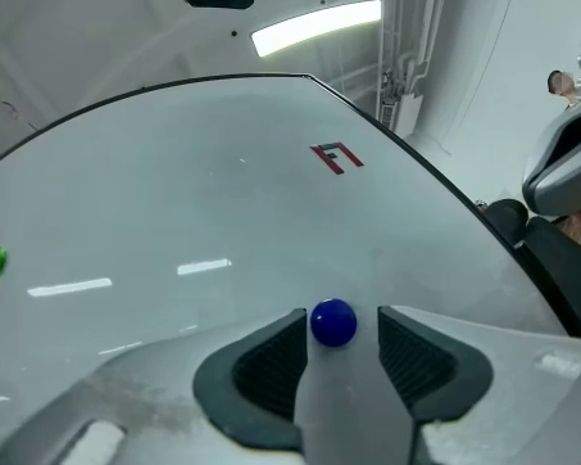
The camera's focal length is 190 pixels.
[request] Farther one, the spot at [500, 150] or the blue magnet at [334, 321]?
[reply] The spot at [500, 150].
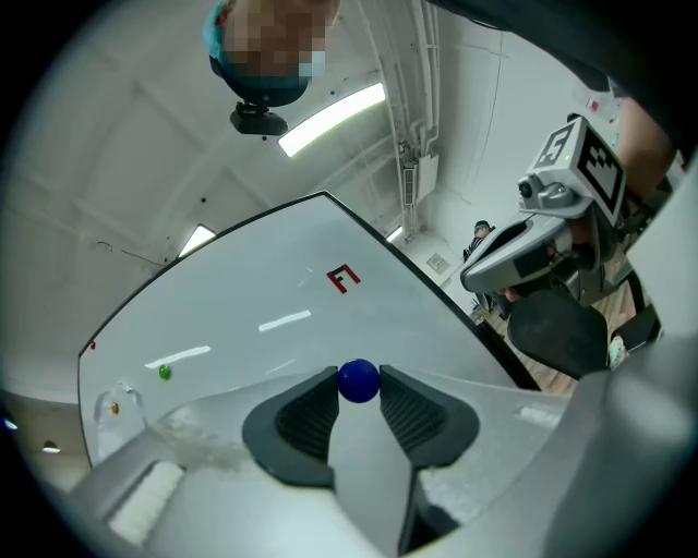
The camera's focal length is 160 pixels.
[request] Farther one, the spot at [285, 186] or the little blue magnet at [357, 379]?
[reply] The spot at [285, 186].
